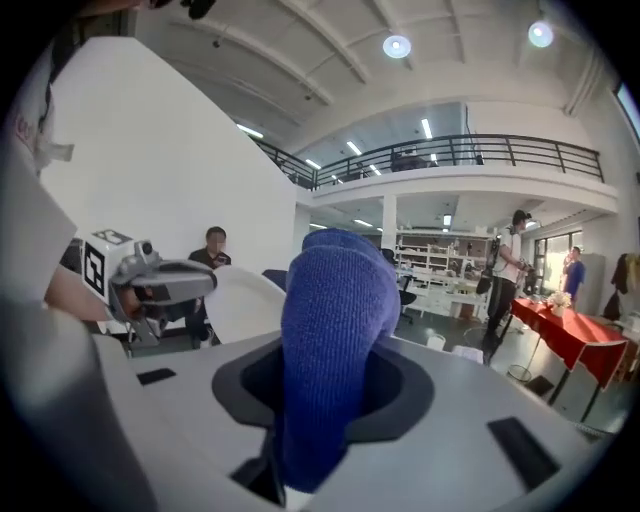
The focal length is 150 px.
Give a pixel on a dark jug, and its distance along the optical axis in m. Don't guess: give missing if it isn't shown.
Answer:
missing
I'm trying to figure out if the spot at 436,191 or the spot at 213,157 is closer to the camera. Which? Reply in plain English.
Answer:
The nearer one is the spot at 213,157.
Locate any cloth with one point. Don't guess: give missing if it isn't shown.
Answer:
335,350
How far into the scene is the spot at 238,226, counting from the camera? Reply in plain English.
Answer:
Its depth is about 1.70 m.
